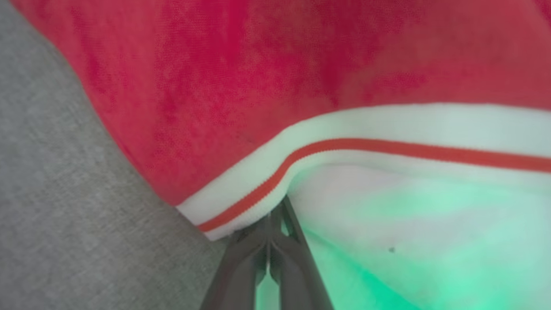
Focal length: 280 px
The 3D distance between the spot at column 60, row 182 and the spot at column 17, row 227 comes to 15 millimeters.
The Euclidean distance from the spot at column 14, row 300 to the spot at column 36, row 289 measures 7 millimeters.
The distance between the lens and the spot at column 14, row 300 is 73 millimeters.
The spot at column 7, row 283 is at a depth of 72 millimeters.
